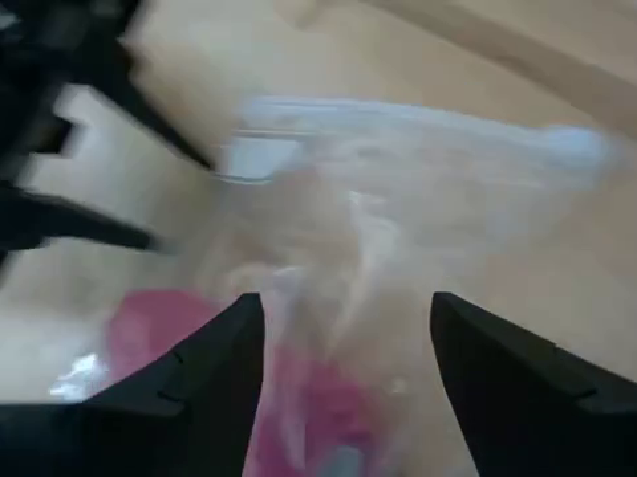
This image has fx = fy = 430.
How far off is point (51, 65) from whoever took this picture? 18.5 cm
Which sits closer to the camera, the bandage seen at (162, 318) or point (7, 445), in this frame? Point (7, 445)
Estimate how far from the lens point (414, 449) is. 12.8 cm
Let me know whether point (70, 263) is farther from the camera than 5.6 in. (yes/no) Yes
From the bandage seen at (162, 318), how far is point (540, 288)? 16.0 cm
